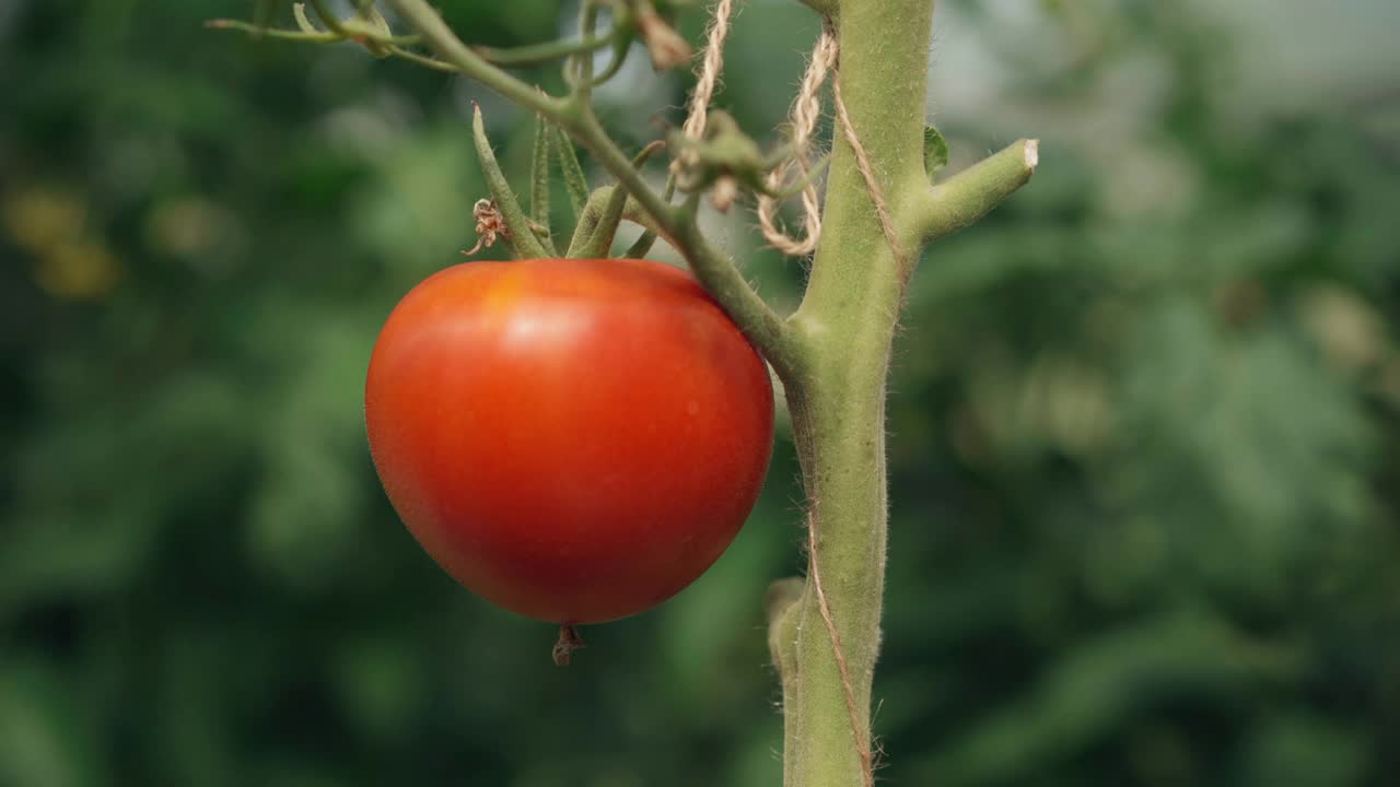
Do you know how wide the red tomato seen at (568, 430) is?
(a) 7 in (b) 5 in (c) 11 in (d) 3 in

(d)

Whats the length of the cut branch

1 in

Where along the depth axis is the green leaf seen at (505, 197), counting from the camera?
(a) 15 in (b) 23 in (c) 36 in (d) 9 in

(a)

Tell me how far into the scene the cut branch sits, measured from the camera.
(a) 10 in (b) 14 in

(b)

